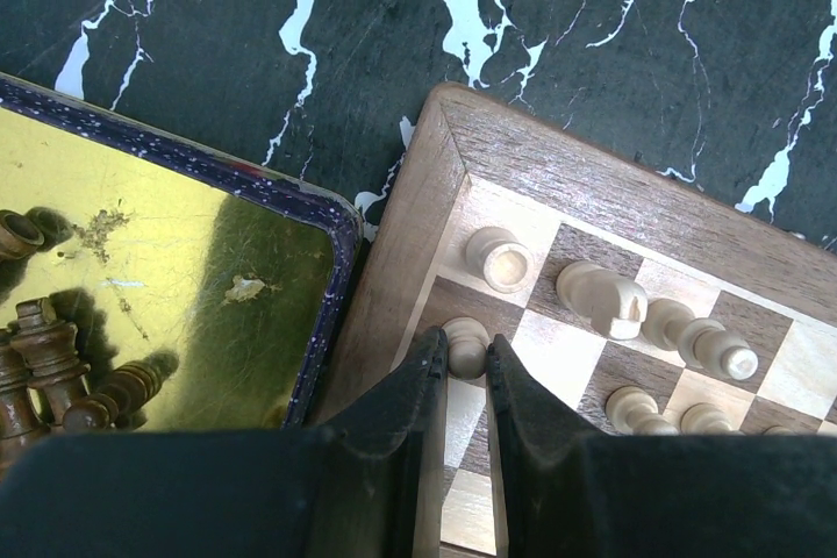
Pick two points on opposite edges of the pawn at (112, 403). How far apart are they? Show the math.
Real span: about 1.2 cm
Edge pixels: (99, 386), (122, 415)
Apparent span = sqrt((122 - 99)^2 + (415 - 386)^2) = 37 px
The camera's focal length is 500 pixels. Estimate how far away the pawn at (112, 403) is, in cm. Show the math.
Distance = focal length * real span / apparent span = 500 * 1.2 / 37 = 16.2 cm
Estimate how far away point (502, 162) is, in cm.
15.3
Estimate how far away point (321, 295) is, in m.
0.174
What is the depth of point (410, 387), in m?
0.097
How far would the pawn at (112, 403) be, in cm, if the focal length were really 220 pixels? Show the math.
Distance = focal length * real span / apparent span = 220 * 1.2 / 37 = 7.1 cm
